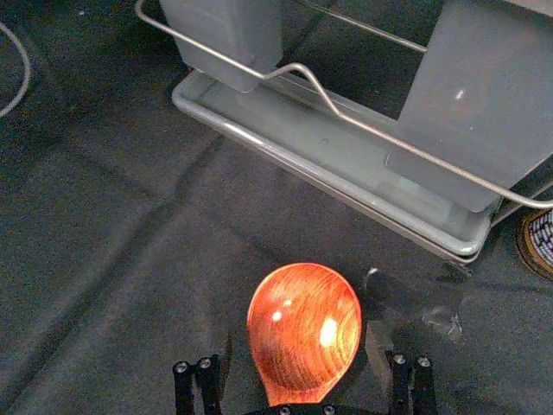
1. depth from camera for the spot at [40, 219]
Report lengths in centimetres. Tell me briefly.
The z-distance from the camera to the spot at [40, 219] is 24.8 cm.
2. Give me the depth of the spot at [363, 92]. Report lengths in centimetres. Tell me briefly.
The spot at [363, 92] is at a depth of 28.5 cm.
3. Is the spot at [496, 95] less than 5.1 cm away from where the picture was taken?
no
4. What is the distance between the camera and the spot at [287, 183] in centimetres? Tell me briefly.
The spot at [287, 183] has a depth from the camera of 24.4 cm.
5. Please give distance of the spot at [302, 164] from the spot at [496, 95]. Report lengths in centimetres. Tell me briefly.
The straight-line distance between the spot at [302, 164] and the spot at [496, 95] is 12.9 cm.
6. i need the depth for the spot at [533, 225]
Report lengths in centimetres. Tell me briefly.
The spot at [533, 225] has a depth from the camera of 19.7 cm.
